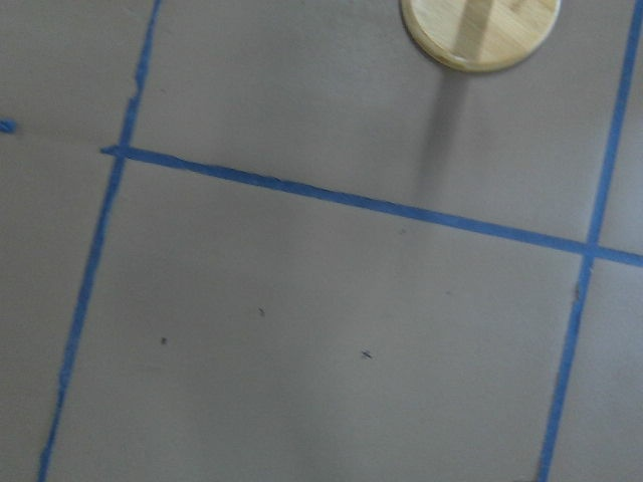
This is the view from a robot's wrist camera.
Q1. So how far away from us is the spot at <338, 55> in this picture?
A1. 39.2 centimeters

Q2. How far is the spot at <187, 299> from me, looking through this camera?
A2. 38.3 centimeters

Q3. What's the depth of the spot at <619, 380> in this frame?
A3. 39.1 centimeters

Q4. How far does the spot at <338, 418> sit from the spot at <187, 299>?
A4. 15.8 centimeters

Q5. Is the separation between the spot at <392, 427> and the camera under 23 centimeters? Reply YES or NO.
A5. NO

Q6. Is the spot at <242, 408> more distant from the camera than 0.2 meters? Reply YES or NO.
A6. YES

